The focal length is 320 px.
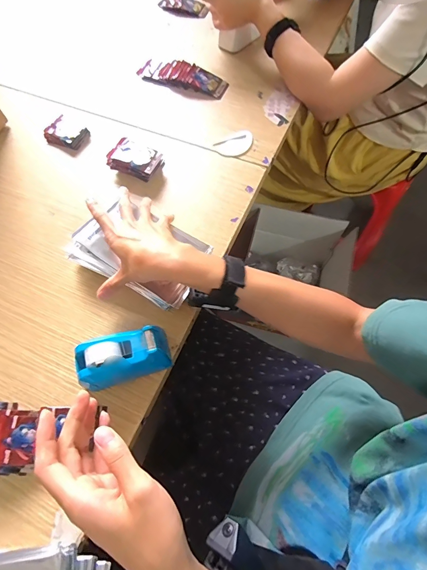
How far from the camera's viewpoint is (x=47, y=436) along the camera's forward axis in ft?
0.855

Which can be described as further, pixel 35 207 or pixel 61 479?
pixel 35 207

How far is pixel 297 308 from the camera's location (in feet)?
1.280

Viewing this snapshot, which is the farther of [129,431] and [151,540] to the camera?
[129,431]

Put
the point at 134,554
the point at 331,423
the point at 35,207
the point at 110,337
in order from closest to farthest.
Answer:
the point at 134,554
the point at 110,337
the point at 331,423
the point at 35,207

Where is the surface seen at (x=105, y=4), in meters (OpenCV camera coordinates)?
(-0.289, -0.750, 0.862)

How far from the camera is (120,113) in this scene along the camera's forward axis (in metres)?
0.662

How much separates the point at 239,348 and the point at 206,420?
13.3cm

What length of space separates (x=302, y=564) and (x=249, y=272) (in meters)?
0.332

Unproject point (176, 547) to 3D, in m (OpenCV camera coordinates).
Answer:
(-0.027, 0.193, 0.237)

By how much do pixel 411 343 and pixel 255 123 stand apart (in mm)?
478

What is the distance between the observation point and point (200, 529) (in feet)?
1.501

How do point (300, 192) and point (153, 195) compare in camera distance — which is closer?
point (153, 195)

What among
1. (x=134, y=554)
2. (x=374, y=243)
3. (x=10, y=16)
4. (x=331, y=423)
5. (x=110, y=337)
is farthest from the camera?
(x=374, y=243)

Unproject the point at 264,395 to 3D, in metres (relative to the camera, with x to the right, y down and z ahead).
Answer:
(0.086, 0.187, 0.543)

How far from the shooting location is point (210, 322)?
0.627m

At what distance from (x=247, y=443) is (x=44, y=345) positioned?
1.130 feet

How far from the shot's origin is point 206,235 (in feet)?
1.667

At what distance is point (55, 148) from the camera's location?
1.923 feet

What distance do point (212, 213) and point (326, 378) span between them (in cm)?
33.4

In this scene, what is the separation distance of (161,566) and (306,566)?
21.8 centimetres

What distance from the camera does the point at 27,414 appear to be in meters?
0.387

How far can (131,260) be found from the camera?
1.258 feet
